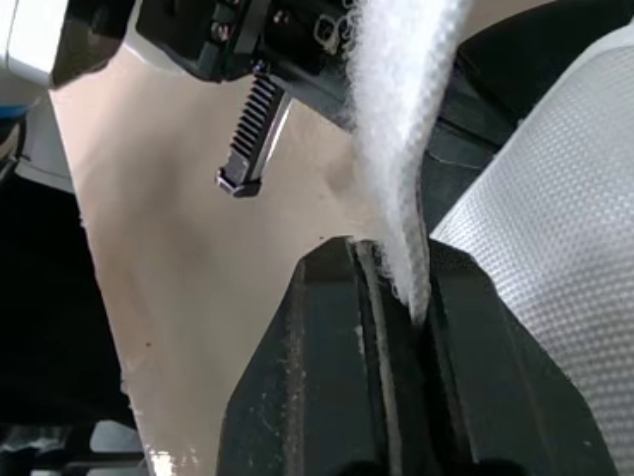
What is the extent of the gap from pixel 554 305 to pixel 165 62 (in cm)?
12.1

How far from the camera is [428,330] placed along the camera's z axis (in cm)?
6.9

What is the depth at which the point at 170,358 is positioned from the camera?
26.3cm

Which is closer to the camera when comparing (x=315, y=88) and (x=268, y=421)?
(x=268, y=421)

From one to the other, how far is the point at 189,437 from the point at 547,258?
6.71 inches

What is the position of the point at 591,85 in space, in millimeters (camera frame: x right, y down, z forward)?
(49, -27, 117)

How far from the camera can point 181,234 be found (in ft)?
0.910

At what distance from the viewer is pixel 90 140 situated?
0.370 meters

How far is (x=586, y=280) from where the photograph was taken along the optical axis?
10.1 cm

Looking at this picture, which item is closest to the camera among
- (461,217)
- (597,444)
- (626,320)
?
(597,444)

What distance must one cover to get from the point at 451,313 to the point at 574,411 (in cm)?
1.4

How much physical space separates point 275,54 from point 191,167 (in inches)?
4.80

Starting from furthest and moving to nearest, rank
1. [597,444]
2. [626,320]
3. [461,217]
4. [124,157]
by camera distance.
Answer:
[124,157] → [461,217] → [626,320] → [597,444]

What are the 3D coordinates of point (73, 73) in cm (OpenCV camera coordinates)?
(-5.3, -3.6, 14.5)

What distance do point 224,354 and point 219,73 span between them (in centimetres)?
10.9

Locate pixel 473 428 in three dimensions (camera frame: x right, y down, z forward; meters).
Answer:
(0.014, 0.016, 0.059)

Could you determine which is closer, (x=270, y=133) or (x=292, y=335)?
(x=292, y=335)

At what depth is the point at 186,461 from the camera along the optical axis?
24.1 cm

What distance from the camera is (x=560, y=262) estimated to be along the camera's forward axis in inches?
4.21

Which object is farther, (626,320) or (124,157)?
(124,157)

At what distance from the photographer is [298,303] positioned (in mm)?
70

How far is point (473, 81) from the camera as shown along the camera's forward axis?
15.5 centimetres

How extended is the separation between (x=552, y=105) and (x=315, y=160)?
0.114 meters
